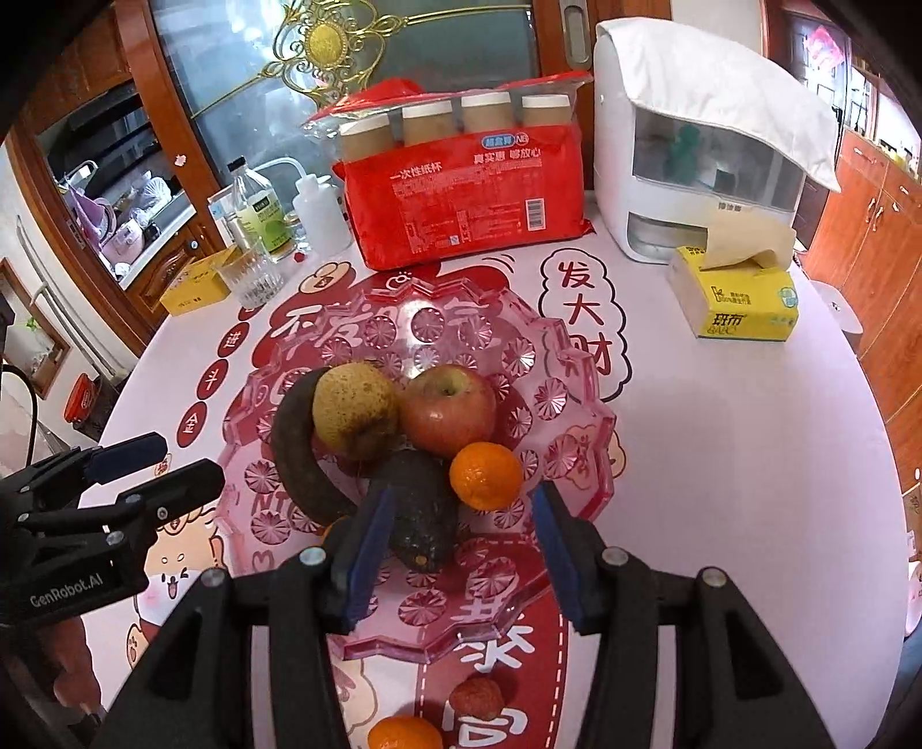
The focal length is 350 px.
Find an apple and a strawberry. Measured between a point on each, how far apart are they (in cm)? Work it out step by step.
Apple: at (448, 409), depth ≈ 22.1 cm
Strawberry: at (476, 698), depth ≈ 14.7 cm
Gap in the image plane ≈ 16.5 cm
Depth gap = 22.1 - 14.7 = 7.4 cm
Distance = sqrt(gap in the image plane^2 + depth gap^2) = sqrt(16.5^2 + 7.4^2) = 18.1 cm
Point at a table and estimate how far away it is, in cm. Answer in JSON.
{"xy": [749, 461], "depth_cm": 21.6}
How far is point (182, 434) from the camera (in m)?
0.327
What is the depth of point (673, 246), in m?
0.320
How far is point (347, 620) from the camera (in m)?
0.064
